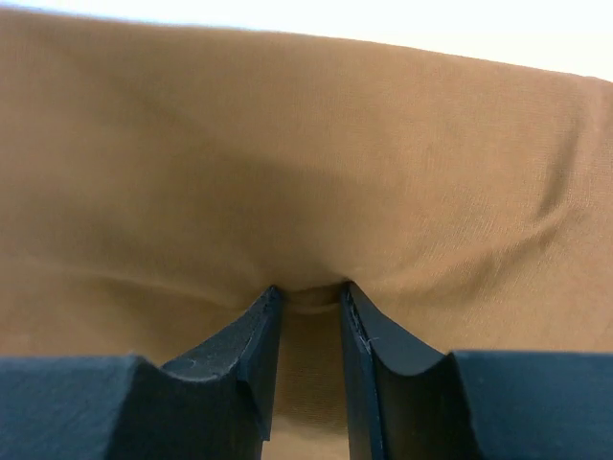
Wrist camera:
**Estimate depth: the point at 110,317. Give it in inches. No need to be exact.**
6 inches.

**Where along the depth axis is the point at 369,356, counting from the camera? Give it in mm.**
81 millimetres.

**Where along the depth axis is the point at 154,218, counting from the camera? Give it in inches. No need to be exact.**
6 inches.

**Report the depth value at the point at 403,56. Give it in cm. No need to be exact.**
13 centimetres.

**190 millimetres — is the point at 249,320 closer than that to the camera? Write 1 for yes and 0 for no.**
1

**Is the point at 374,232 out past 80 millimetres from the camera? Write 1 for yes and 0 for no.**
1

